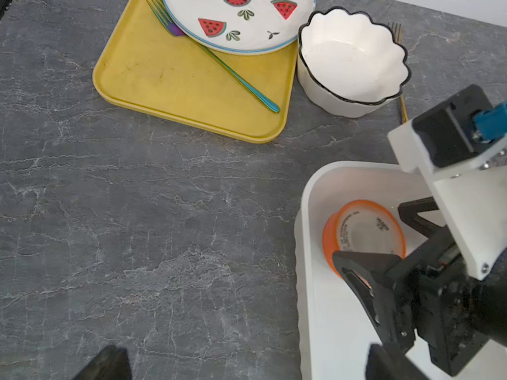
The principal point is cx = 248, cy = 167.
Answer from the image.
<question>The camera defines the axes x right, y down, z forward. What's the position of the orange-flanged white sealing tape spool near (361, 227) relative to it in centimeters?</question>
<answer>10.7, 4.8, 30.4</answer>
